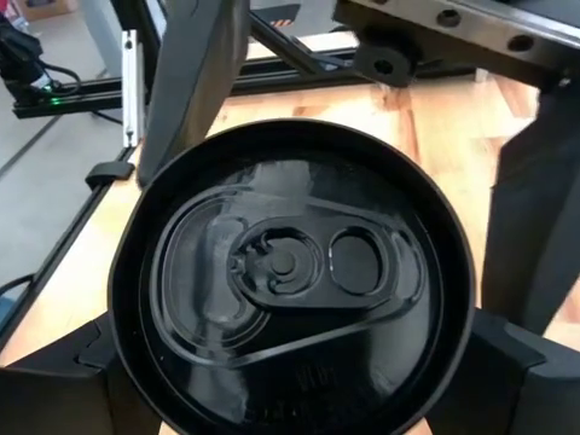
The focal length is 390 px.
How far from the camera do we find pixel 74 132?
2.395 meters

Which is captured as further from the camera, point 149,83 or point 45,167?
point 45,167

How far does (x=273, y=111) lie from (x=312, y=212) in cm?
45.5

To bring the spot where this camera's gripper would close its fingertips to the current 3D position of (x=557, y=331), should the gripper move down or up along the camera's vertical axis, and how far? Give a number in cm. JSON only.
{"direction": "down", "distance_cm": 5.1}

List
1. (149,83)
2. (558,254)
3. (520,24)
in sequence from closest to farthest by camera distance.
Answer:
(558,254)
(520,24)
(149,83)

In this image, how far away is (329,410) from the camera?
0.182ft

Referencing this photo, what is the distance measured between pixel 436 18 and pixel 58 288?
0.354m

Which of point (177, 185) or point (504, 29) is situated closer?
point (177, 185)

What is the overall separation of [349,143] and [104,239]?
14.23 inches

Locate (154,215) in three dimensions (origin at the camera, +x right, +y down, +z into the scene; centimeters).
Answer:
(-2.3, 0.0, 6.3)

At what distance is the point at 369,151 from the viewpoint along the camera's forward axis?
6.7cm

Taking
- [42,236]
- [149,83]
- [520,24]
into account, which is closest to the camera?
[520,24]

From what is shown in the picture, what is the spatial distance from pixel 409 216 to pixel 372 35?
0.325ft

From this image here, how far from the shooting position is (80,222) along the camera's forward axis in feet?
1.301

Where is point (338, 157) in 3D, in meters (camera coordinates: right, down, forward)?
(0.008, -0.010, 0.069)

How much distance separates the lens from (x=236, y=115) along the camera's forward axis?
19.87 inches

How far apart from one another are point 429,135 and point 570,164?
34.0 centimetres

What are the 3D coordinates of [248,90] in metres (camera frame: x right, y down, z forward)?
(-0.058, -0.176, 0.536)

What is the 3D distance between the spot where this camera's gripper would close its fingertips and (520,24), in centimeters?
9.5

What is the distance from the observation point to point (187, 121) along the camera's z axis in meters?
0.084

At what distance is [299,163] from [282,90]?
1.606 ft

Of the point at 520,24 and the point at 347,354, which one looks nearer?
the point at 347,354

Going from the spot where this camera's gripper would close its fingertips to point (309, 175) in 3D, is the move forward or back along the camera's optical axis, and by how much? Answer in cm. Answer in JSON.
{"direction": "back", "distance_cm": 4.2}

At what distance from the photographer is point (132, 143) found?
19.38 inches

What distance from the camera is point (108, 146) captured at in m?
2.203

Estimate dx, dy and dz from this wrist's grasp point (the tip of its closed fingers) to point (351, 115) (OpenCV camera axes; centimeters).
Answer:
(7.0, -13.8, 35.4)

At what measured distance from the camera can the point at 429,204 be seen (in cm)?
6.4
